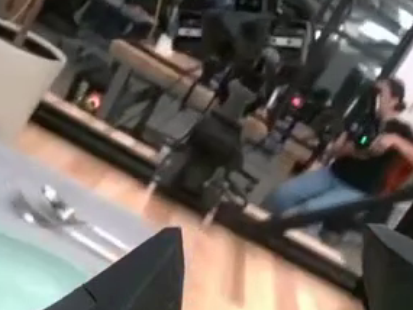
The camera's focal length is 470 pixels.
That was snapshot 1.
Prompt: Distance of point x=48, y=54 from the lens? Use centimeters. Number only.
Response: 69.6

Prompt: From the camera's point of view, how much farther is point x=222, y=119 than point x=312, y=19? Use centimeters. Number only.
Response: 15.0

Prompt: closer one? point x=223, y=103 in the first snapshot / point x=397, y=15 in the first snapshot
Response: point x=223, y=103 in the first snapshot

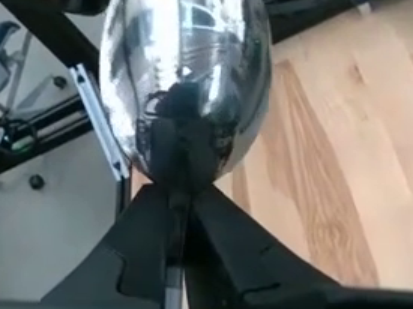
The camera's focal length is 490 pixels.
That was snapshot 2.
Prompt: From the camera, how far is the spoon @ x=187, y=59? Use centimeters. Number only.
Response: 10.0

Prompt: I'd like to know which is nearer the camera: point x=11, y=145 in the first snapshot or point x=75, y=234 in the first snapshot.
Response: point x=75, y=234 in the first snapshot

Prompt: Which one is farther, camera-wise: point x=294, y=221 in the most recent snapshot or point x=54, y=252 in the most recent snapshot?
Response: point x=54, y=252 in the most recent snapshot

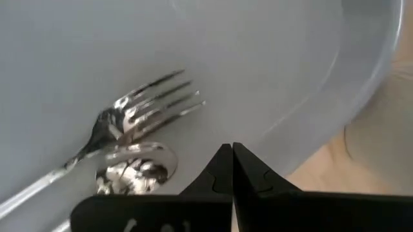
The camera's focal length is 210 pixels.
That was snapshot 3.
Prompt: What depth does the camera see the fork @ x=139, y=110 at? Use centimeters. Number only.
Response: 13.3

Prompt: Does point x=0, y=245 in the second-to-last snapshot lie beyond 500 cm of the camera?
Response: No.

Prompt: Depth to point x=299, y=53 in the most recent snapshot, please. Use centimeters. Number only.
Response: 15.5

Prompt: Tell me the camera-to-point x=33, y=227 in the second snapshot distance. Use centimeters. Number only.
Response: 201.1

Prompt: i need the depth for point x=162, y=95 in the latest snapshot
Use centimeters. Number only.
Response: 13.5

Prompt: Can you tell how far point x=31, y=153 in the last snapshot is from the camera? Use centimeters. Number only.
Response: 12.3

